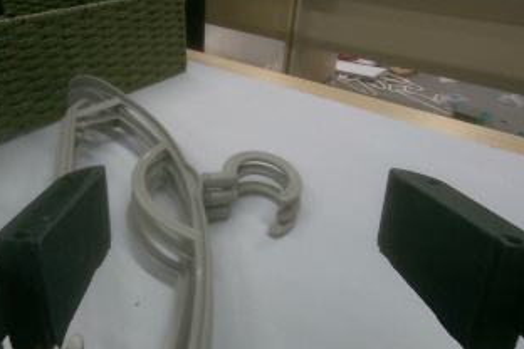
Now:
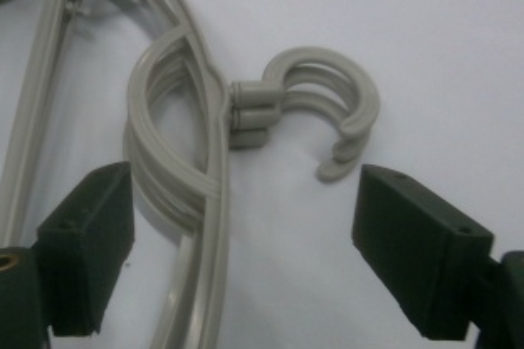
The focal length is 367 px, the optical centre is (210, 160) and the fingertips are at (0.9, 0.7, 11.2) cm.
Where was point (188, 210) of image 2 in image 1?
[181, 255]
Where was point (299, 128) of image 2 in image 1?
[251, 206]
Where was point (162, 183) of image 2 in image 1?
[161, 240]
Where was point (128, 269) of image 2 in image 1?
[137, 308]
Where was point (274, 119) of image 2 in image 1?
[233, 198]
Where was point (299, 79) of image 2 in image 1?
[247, 172]
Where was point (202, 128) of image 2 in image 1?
[184, 207]
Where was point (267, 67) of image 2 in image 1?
[225, 164]
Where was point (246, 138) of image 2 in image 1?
[215, 212]
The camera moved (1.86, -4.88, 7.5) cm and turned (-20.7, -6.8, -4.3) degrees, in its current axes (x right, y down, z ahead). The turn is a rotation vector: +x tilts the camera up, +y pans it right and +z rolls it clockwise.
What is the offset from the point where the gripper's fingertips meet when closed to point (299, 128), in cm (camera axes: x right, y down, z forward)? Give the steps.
Same point in image 1: (251, 206)
Lens distortion: small
With the camera's turn undone = (251, 206) rotated by (20.7, 6.8, 4.3) degrees = (299, 76)
Parallax in y = 76 - 128 = -52 px
Pixels from centre = 76 - 160 = -84 px
Depth = (focal length * move down - pixels from centre * move ahead) / parallax = (367 * (-4.88) - (-84) * 7.5) / (-52) = (-1790.96 - (-630)) / (-52) = -1160.96 / (-52) = 22.3 cm
Right of the camera = (x - centre x) * depth / focal length = (299 - 210) * 22.3 / 367 = 5.4 cm
Down from the camera = (y - centre y) * depth / focal length = (128 - 160) * 22.3 / 367 = -1.9 cm
Offset = (right, down, depth) - fingertips = (5.4, -1.9, 22.3) - (0.9, 0.7, 11.2) = (4.5, -2.6, 11.1) cm
Is that point where the fingertips would close? no
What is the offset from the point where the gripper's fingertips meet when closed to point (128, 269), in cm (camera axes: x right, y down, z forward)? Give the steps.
Same point in image 1: (137, 308)
Lens distortion: small
With the camera's turn undone = (137, 308) rotated by (20.7, 6.8, 4.3) degrees = (180, 163)
Parallax in y = 163 - 269 = -106 px
Pixels from centre = 163 - 160 = 3 px
Depth = (focal length * move down - pixels from centre * move ahead) / parallax = (367 * (-4.88) - 3 * 7.5) / (-106) = (-1790.96 - 22.5) / (-106) = -1813.46 / (-106) = 17.1 cm
Right of the camera = (x - centre x) * depth / focal length = (128 - 210) * 17.1 / 367 = -3.8 cm
Down from the camera = (y - centre y) * depth / focal length = (269 - 160) * 17.1 / 367 = 5.1 cm
Offset = (right, down, depth) - fingertips = (-3.8, 5.1, 17.1) - (0.9, 0.7, 11.2) = (-4.7, 4.4, 5.9) cm
Is that point where the fingertips would close? no
